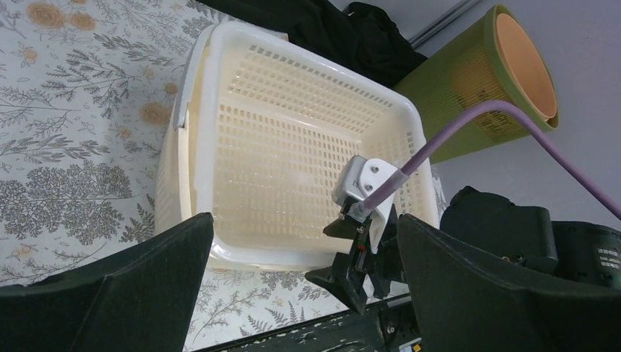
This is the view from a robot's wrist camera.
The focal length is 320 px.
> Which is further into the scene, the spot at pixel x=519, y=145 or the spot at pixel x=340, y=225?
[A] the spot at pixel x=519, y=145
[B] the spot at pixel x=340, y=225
A
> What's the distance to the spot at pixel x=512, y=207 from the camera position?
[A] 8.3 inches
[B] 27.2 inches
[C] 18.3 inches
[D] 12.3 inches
A
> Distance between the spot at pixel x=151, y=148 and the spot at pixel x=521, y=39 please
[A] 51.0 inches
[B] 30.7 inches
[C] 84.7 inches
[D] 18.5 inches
B
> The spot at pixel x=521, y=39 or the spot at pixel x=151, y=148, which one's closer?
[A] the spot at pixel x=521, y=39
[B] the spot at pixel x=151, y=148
B
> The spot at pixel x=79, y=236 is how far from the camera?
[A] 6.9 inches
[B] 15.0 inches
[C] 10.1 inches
B
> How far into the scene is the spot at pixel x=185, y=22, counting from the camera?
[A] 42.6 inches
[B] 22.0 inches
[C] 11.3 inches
B
